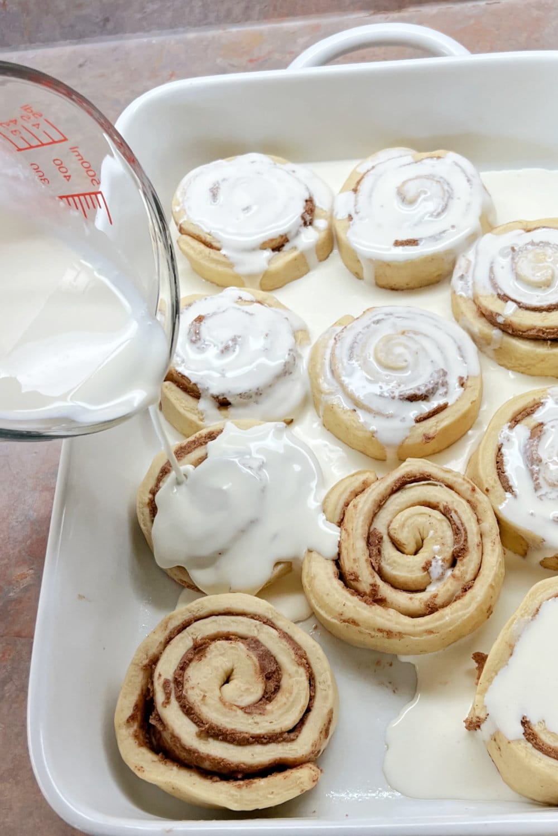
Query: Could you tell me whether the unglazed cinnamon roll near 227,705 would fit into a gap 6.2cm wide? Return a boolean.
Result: False
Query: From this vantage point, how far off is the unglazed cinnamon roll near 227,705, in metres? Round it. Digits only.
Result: 0.43
